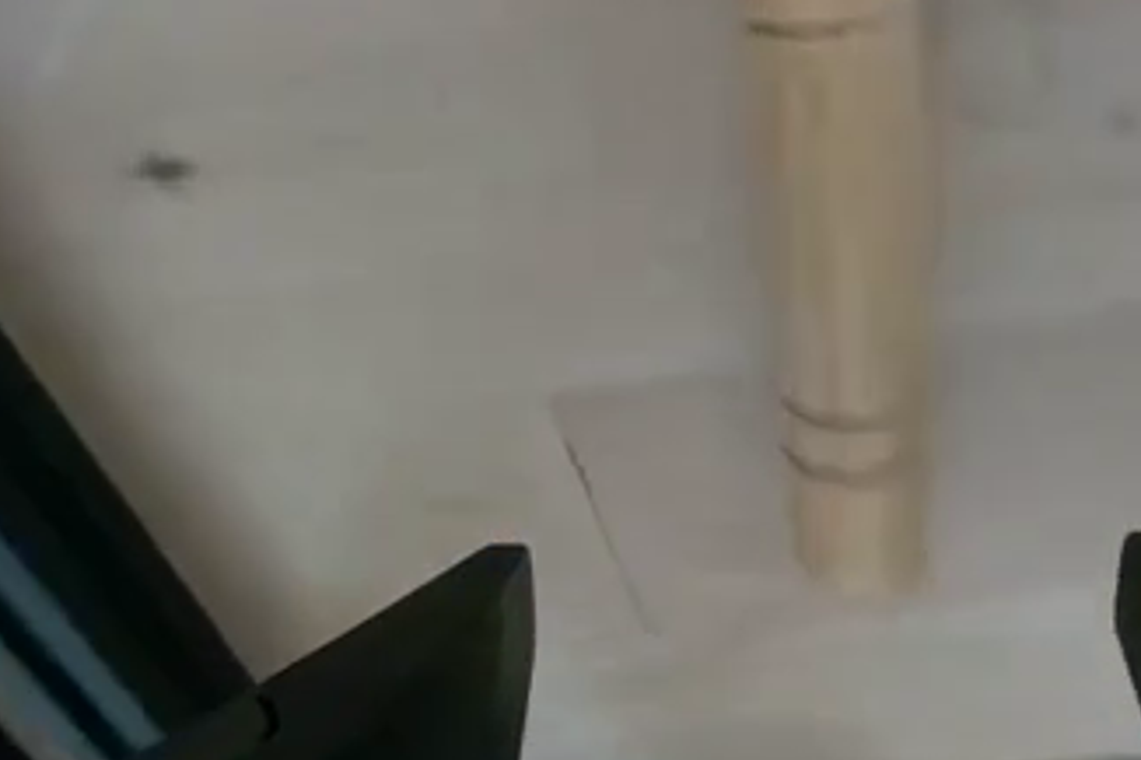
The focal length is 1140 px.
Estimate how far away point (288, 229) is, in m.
0.14
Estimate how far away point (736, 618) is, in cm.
18.0
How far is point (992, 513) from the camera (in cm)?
16.2
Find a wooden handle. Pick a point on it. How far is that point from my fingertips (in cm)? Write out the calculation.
Where the fingertips would meet: pixel (817, 578), depth ≈ 11.0 cm
Wooden handle: pixel (834, 141), depth ≈ 12.1 cm
Ahead = object depth - fingertip depth = 12.1 - 11.0 = 1.1 cm
Right of the fingertips ≈ 0.3 cm
Down from the fingertips ≈ -4.4 cm
Total distance = √(ahead² + right² + down²) = √(1.1² + 0.3² + (-4.4)²) = 4.5 cm
